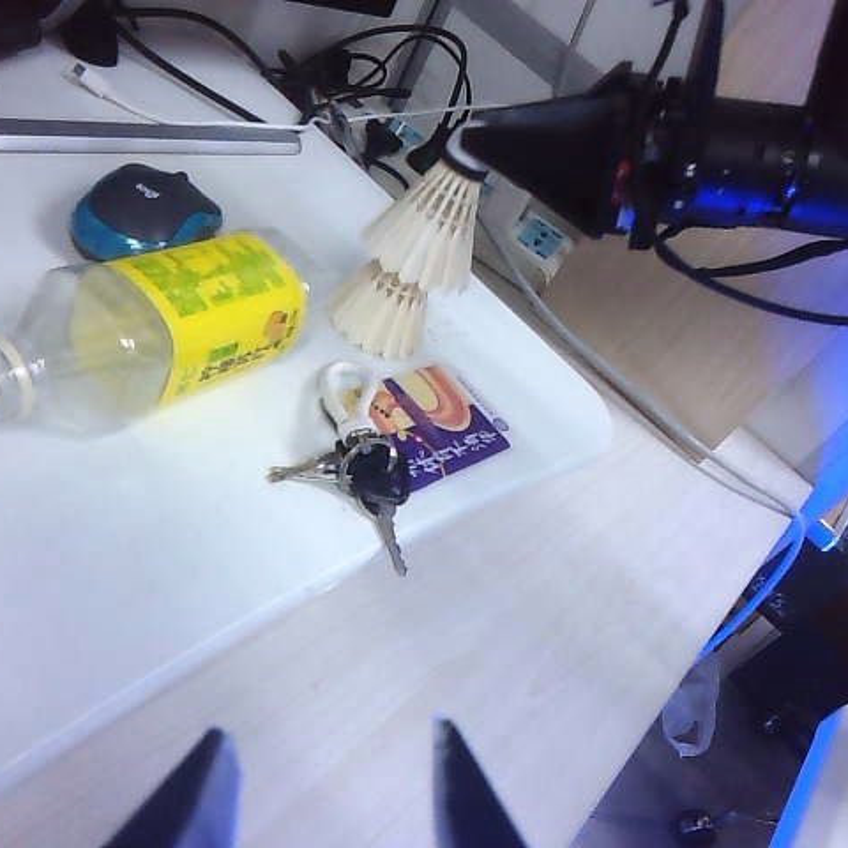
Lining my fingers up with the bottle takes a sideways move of 10.6 cm left.
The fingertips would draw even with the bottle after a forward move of 22.1 cm.
